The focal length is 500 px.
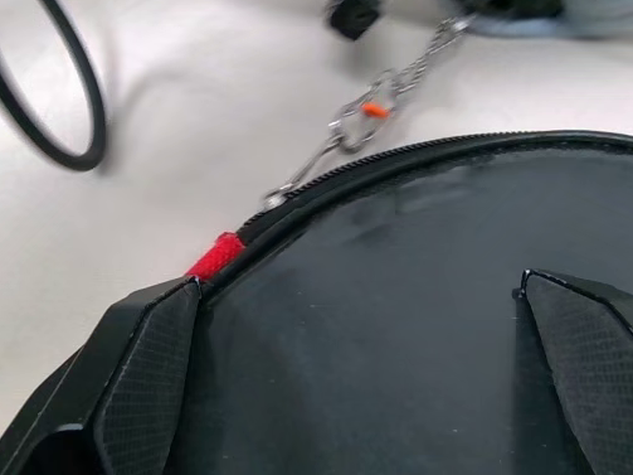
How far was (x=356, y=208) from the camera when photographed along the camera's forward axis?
11.3cm

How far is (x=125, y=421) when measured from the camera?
0.065 meters

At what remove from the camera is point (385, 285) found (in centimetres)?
10.4

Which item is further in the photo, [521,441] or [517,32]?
[517,32]

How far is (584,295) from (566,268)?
0.097ft

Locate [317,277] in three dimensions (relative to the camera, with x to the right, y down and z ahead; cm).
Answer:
(0.0, 0.8, 10.3)

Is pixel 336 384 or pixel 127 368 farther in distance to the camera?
pixel 336 384

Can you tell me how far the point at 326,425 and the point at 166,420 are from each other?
0.028 meters

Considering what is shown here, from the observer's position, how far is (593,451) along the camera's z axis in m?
0.077

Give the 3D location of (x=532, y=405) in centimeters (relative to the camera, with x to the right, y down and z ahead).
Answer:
(4.0, 3.1, 9.2)

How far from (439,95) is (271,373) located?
103 millimetres

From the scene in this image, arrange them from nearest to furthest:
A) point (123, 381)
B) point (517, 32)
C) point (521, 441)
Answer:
point (123, 381)
point (521, 441)
point (517, 32)

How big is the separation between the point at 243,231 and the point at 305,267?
16mm

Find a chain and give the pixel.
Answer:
(371, 116)

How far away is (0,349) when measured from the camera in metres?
0.106

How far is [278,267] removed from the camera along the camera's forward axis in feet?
0.342

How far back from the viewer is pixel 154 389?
74 mm

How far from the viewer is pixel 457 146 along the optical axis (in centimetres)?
12.1
